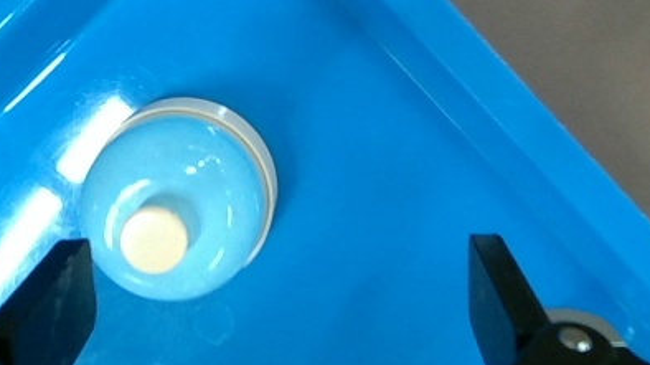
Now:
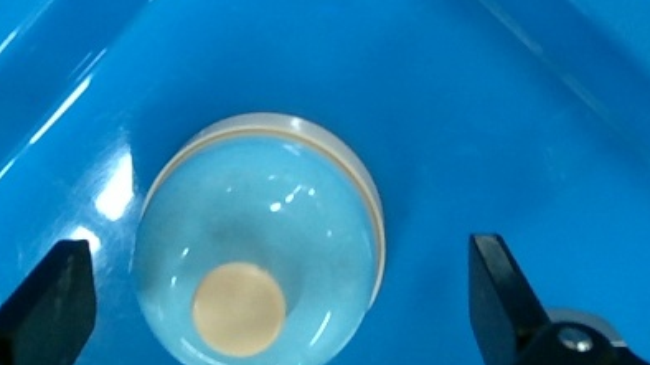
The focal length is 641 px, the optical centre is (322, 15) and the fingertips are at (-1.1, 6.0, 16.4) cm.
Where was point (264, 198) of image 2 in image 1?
[182, 162]
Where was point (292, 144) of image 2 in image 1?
[209, 124]
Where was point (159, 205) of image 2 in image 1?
[103, 162]
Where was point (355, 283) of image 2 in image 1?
[244, 228]
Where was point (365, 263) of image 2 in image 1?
[253, 215]
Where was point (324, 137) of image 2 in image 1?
[236, 121]
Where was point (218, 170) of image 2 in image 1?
[151, 139]
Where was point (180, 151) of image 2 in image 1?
[124, 122]
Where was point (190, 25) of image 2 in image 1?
[138, 25]
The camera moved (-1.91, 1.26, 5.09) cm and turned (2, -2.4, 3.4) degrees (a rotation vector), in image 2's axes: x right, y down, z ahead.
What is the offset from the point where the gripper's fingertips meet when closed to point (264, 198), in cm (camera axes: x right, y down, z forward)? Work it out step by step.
In image 1: (182, 162)
Lens distortion: small
Corrected for the turn = (182, 162) rotated by (-2, 2.4, -3.4) degrees = (218, 192)
Disparity in x = 218 - 264 = -46 px
Pixels from centre = 218 - 322 = -104 px
Depth = (focal length * move right - pixels from centre * move ahead) / disparity = (641 * (-1.91) - (-104) * 5.09) / (-46) = (-1224.31 - (-529.36)) / (-46) = -694.95 / (-46) = 15.1 cm
Right of the camera = (x - centre x) * depth / focal length = (264 - 322) * 15.1 / 641 = -1.4 cm
Down from the camera = (y - centre y) * depth / focal length = (198 - 15) * 15.1 / 641 = 4.3 cm
Offset = (right, down, depth) - fingertips = (-1.4, 4.3, 15.1) - (-1.1, 6.0, 16.4) = (-0.3, -1.7, -1.3) cm
Between the fingers? no
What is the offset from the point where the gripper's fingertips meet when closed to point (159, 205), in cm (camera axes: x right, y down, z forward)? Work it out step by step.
In image 1: (103, 162)
Lens distortion: small
Corrected for the turn = (103, 162) rotated by (-2, 2.4, -3.4) degrees = (140, 196)
Disparity in x = 140 - 159 = -19 px
Pixels from centre = 140 - 322 = -182 px
Depth = (focal length * move right - pixels from centre * move ahead) / disparity = (641 * (-1.91) - (-182) * 5.09) / (-19) = (-1224.31 - (-926.38)) / (-19) = -297.93 / (-19) = 15.7 cm
Right of the camera = (x - centre x) * depth / focal length = (159 - 322) * 15.7 / 641 = -4.0 cm
Down from the camera = (y - centre y) * depth / focal length = (205 - 15) * 15.7 / 641 = 4.7 cm
Offset = (right, down, depth) - fingertips = (-4.0, 4.7, 15.7) - (-1.1, 6.0, 16.4) = (-2.9, -1.3, -0.7) cm
Between the fingers? maybe
